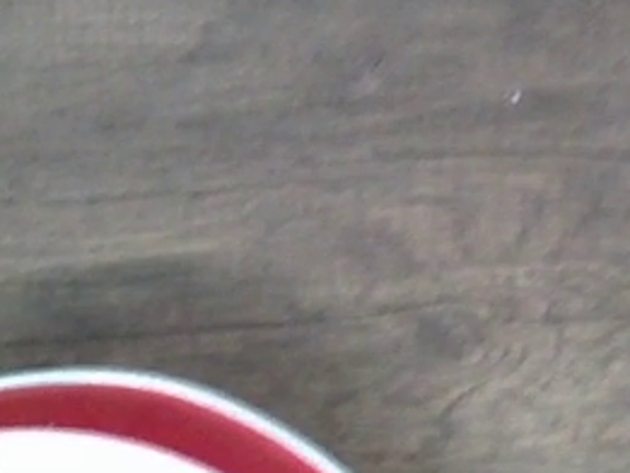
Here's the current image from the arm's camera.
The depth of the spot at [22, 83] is 11.2 inches.
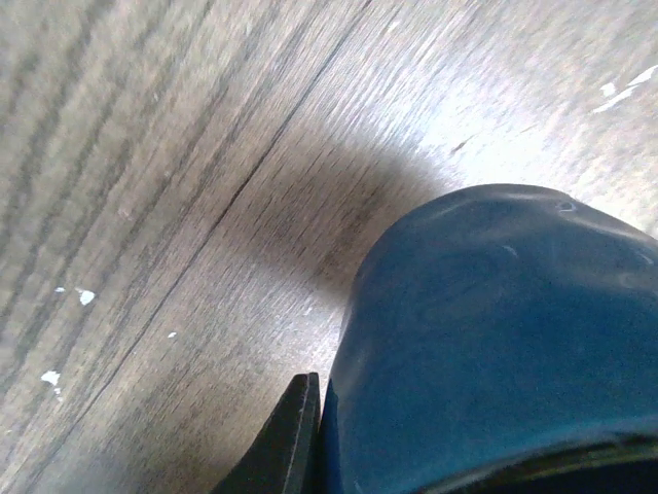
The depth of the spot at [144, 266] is 5.2 inches.
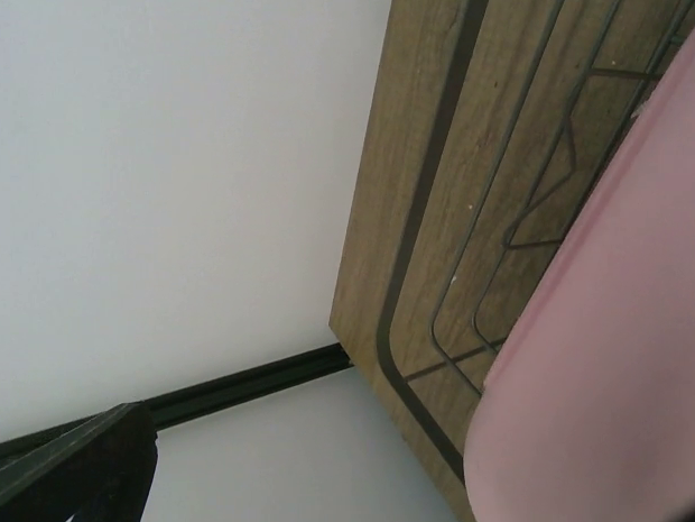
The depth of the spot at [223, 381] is 21.4 inches.
